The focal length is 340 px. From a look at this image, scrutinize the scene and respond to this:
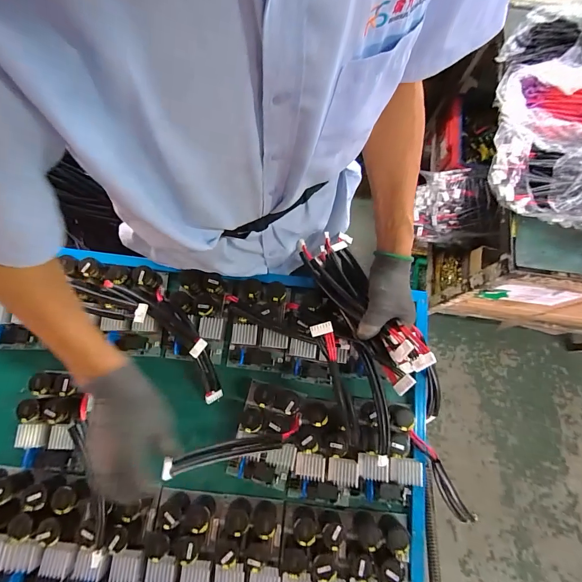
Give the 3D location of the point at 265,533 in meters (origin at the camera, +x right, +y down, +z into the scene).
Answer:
(-0.038, 0.345, 0.505)

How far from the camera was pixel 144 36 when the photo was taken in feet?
0.58

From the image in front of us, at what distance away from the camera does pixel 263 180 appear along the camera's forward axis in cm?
36.6

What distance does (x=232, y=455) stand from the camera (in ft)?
1.75

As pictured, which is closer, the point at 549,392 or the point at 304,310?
the point at 304,310

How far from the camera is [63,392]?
0.54 metres

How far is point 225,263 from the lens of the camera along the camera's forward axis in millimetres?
533

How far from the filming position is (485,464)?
136.6 centimetres

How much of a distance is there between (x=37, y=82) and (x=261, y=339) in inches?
18.73

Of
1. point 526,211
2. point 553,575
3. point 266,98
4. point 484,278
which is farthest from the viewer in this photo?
point 553,575

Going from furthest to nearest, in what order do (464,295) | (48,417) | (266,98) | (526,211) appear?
1. (464,295)
2. (526,211)
3. (48,417)
4. (266,98)

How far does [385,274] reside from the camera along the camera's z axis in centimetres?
50.9

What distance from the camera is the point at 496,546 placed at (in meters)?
1.29

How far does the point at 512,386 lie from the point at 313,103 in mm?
1644

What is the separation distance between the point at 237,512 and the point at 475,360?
129.1cm

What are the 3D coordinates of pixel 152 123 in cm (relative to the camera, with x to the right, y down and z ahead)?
(-9.4, -11.5, 22.8)

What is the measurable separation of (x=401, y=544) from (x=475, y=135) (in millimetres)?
1160

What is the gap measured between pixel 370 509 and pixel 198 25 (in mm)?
657

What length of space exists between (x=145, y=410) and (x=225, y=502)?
25.3 cm

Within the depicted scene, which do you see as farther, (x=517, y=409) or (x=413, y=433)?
(x=517, y=409)

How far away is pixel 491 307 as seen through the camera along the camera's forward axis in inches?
43.23

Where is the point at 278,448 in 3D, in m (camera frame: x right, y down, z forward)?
(-0.020, 0.233, 0.523)

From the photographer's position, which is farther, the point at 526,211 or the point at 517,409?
the point at 517,409
